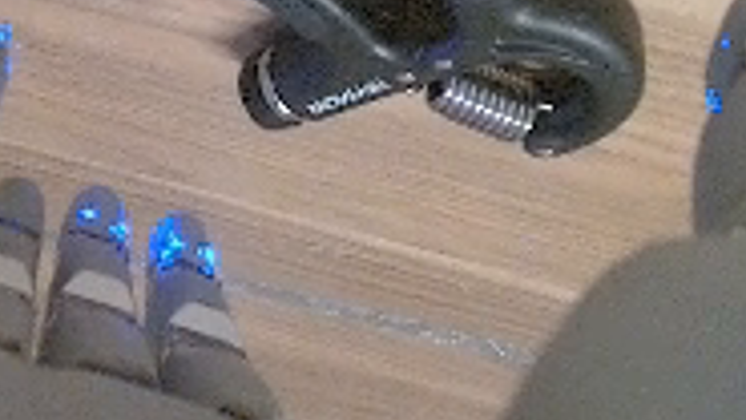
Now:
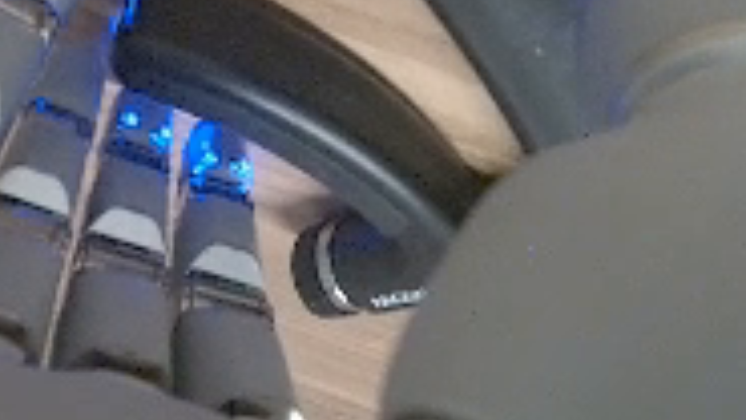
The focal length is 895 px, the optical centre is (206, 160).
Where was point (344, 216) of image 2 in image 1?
[282, 37]
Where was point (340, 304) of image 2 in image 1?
[284, 116]
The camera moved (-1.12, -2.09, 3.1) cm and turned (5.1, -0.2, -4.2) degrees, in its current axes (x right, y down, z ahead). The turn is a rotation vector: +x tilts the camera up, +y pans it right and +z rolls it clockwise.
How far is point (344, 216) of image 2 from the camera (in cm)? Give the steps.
In image 1: (282, 37)
Lens distortion: small, but non-square pixels can throw off triangulation
Estimated depth ≈ 21.8 cm
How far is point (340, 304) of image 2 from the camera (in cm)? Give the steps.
In image 1: (284, 116)
Lens distortion: small, but non-square pixels can throw off triangulation
Estimated depth ≈ 22.0 cm
